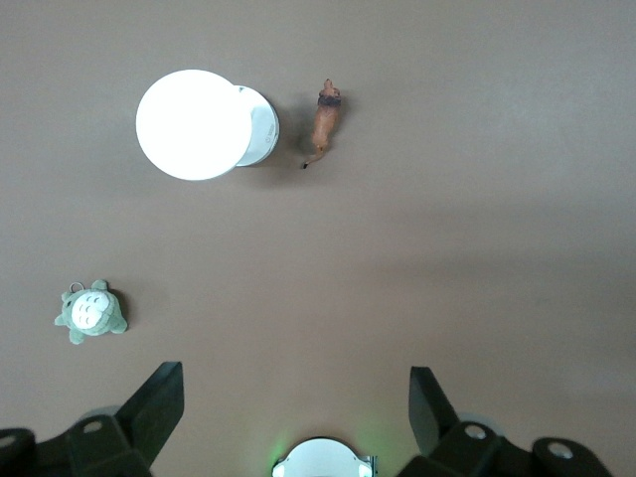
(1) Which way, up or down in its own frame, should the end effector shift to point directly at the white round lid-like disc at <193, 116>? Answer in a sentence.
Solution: To aim directly at the white round lid-like disc at <193, 116>, the end effector must shift, in its own frame, up.
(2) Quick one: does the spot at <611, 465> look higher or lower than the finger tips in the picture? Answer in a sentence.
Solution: In the picture, the spot at <611, 465> appears lower than the finger tips.
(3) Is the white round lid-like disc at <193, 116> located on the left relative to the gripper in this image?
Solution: Yep
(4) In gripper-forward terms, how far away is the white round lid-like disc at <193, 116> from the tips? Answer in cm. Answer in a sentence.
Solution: Along the gripper's pointing direction, the white round lid-like disc at <193, 116> lies ahead of the fingertips by 24.2 cm.
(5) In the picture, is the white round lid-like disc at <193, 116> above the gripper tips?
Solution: Yep.
